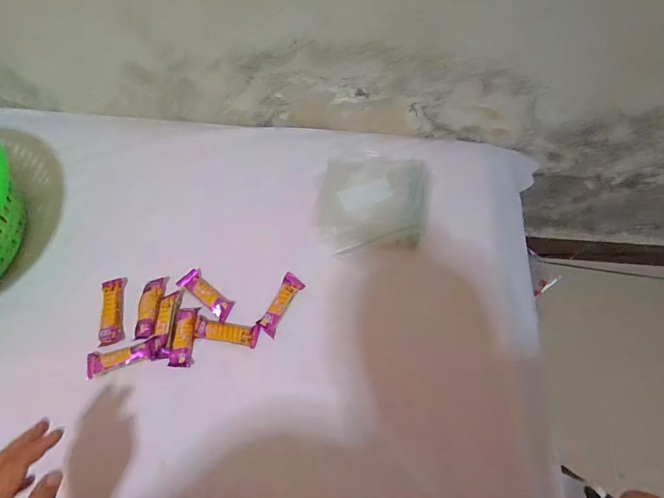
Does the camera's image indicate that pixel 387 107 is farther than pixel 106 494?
Yes

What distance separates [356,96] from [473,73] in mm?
180

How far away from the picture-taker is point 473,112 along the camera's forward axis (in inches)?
23.71

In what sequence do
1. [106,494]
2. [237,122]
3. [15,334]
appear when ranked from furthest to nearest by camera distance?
[237,122] > [15,334] > [106,494]

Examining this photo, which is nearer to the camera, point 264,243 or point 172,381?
point 172,381

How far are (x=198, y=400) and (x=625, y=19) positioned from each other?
777 mm

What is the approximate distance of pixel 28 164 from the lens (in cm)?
59.9

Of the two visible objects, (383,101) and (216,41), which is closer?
(216,41)

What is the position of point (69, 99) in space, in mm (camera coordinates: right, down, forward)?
(-465, -266, 630)

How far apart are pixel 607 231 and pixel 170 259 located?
1.082 metres

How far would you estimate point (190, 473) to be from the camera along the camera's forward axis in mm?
443

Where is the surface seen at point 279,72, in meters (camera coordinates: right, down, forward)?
(-0.083, -0.279, 0.562)

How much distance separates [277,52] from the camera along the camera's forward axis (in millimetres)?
532

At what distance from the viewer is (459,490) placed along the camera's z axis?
42.7 centimetres

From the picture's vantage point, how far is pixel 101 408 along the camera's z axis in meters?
0.456

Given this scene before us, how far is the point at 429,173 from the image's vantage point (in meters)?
0.571

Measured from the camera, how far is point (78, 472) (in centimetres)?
43.2

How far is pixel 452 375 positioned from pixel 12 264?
25.88 inches

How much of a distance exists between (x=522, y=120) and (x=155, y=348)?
675mm

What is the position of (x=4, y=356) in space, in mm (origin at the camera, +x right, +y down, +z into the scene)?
(-478, 157, 520)

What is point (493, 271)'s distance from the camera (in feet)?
1.771

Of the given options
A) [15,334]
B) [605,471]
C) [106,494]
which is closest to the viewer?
[106,494]

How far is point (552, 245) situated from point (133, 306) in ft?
3.354
